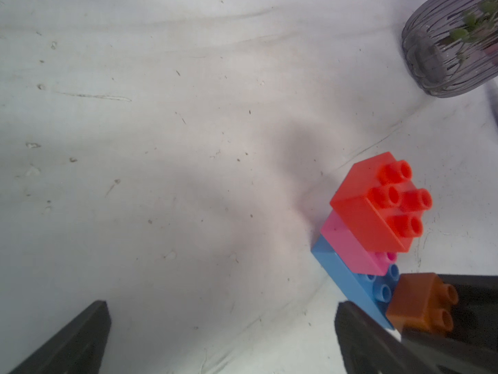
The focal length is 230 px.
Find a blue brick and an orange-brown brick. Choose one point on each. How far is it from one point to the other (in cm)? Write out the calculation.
Blue brick: at (367, 290), depth ~ 13.6 cm
Orange-brown brick: at (424, 299), depth ~ 12.4 cm
Offset in the image plane ~ 2.4 cm
Depth offset = 13.6 - 12.4 = 1.2 cm
Straight-line distance = sqrt(offset in the image plane**2 + depth offset**2) = sqrt(2.4**2 + 1.2**2) = 2.7 cm
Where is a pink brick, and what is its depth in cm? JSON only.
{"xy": [369, 262], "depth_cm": 11.8}
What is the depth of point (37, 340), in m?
0.088
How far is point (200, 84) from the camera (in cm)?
14.1
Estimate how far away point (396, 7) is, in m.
0.281
